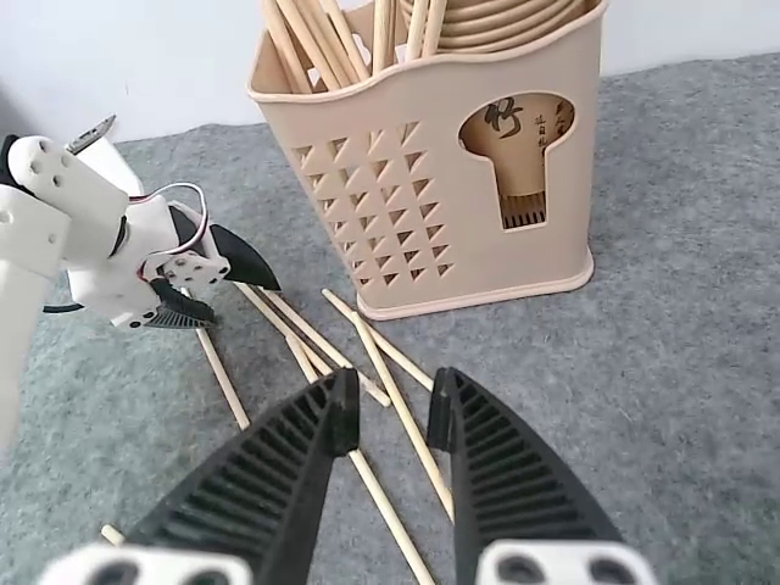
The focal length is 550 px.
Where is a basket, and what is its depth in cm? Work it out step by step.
Position in the image: (462, 184)
Edge pixels: (300, 178), (593, 149)
Size in pixels = √((593 - 300)² + (178 - 149)²) = 294 px
Physical size ≈ 13.3 cm
Distance = focal length × physical size / size in pixels = 550 × 13.3 / 294 = 24.9 cm
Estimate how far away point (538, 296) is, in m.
0.318
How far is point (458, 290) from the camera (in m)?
0.321
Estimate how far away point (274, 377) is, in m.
0.329
